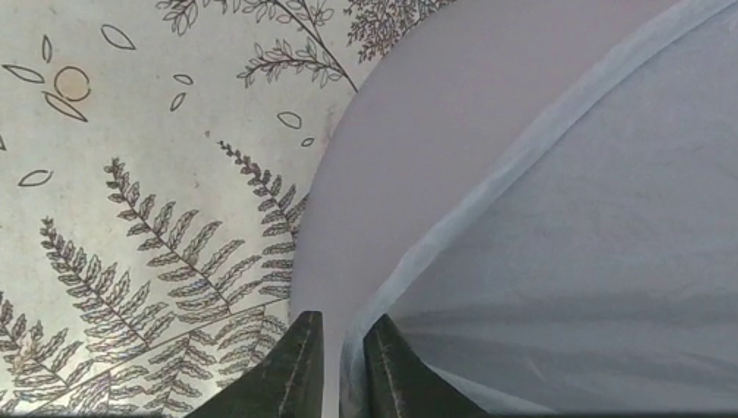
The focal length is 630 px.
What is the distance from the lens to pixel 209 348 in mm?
174

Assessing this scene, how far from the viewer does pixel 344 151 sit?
0.180 metres

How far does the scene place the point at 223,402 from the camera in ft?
0.292

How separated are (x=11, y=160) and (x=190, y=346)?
68mm

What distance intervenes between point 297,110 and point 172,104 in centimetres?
3.7

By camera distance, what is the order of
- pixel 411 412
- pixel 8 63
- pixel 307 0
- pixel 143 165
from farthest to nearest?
pixel 307 0 > pixel 143 165 > pixel 8 63 > pixel 411 412

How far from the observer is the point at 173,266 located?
0.160 m

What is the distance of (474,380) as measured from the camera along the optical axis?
15.5 cm

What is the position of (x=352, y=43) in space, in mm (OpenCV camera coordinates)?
(-5, -47, 182)

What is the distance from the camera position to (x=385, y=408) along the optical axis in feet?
0.285

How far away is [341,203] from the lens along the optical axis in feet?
0.578

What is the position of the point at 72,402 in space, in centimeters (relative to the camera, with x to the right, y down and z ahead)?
(-7.2, 4.7, 14.9)

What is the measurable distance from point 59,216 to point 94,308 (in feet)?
0.081

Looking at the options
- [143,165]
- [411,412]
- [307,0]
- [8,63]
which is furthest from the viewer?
[307,0]

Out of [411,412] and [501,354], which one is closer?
[411,412]

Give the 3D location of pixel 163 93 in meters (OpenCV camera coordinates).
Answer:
(-0.048, -0.027, 0.147)

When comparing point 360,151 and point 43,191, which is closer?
point 43,191

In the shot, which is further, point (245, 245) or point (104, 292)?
point (245, 245)

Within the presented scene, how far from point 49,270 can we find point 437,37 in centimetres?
12.6

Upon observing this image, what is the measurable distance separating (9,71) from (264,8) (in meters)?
0.062

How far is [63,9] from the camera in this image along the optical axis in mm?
128

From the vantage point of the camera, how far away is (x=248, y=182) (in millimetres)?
169
